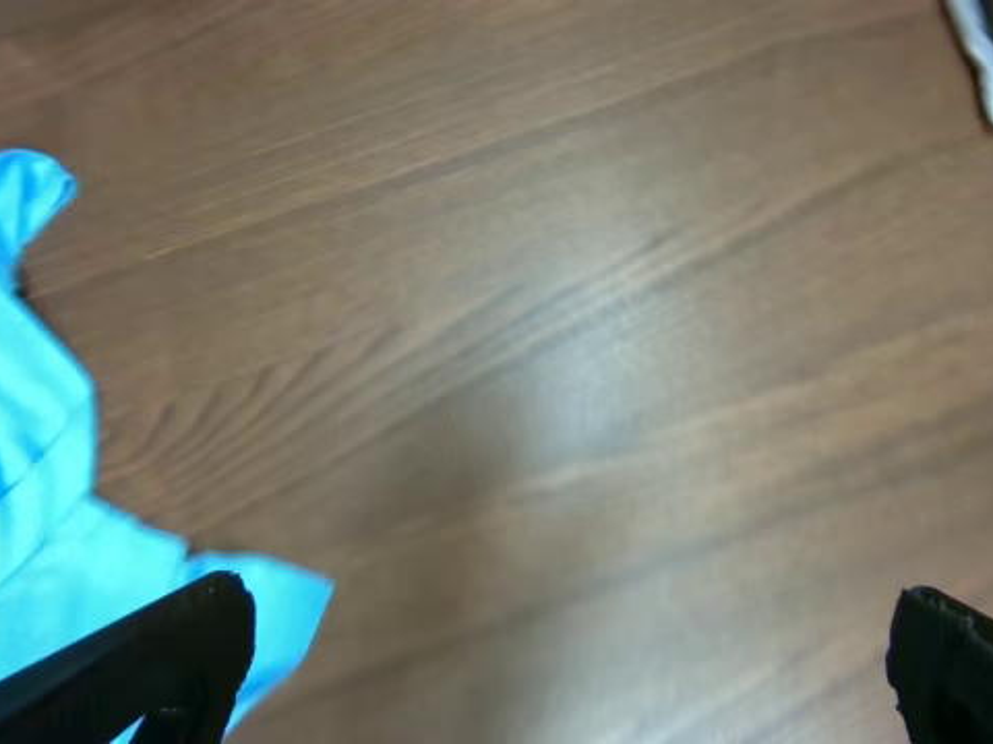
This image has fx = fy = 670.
Is the blue garment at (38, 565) at a distance of less than 0.2 m from the tips of the gripper fingers?
A: Yes
B: No
B
